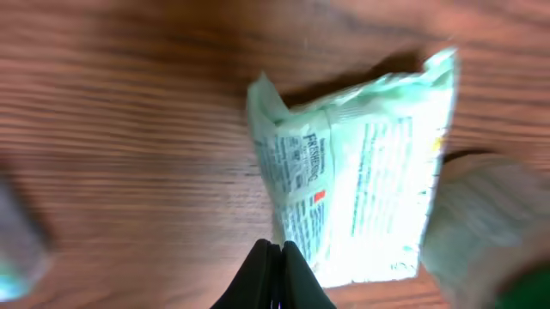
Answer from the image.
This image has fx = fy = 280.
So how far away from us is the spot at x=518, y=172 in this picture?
It's about 115 mm away.

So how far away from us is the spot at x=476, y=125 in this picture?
It's about 131 mm away.

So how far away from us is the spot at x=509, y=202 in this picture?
It's about 103 mm away.

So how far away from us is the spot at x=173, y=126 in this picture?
It's about 123 mm away.

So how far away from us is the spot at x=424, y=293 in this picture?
It's about 188 mm away.

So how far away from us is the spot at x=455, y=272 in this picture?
It's about 108 mm away.

